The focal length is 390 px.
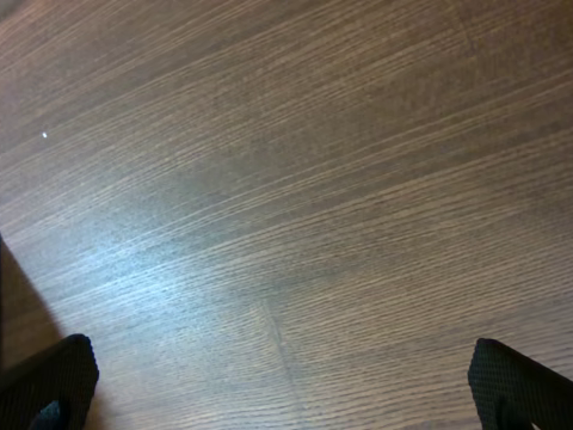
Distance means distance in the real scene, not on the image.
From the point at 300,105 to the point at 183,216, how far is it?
11.0 cm

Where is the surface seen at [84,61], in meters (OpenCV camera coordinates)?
(-0.153, -0.116, 0.289)

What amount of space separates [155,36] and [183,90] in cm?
4.5

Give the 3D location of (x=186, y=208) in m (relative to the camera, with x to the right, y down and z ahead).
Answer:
(-0.070, -0.005, 0.270)

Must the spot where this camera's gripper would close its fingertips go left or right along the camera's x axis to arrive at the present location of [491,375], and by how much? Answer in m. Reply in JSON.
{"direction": "right", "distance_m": 0.047}

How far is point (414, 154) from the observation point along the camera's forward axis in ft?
0.744

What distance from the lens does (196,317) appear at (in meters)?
0.271

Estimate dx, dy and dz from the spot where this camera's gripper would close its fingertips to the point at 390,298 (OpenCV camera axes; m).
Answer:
(0.064, 0.015, 0.139)

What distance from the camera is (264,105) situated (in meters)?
0.251

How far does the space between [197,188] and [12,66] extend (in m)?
0.195

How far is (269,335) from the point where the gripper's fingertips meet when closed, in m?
0.168

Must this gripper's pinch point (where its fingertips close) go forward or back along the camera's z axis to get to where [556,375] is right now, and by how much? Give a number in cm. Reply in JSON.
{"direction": "back", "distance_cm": 2.2}

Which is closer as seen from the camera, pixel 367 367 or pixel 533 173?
pixel 533 173

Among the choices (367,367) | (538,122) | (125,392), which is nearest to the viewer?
(538,122)

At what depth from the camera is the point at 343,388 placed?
0.801 feet

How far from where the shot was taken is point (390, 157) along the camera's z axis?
231mm

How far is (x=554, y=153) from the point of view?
0.207 metres

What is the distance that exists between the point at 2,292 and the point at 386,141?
330 millimetres

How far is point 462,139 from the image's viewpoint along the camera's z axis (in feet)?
0.720

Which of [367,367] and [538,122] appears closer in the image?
[538,122]

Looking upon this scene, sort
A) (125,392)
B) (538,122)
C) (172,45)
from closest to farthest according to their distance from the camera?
(538,122) → (172,45) → (125,392)

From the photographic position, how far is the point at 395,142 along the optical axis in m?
0.230

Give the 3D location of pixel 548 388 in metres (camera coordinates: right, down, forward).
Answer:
(0.047, 0.031, 0.069)

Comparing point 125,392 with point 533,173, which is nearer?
point 533,173

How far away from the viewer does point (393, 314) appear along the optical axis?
0.767 feet

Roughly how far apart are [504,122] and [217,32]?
7.34 inches

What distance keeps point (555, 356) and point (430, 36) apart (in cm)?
19.1
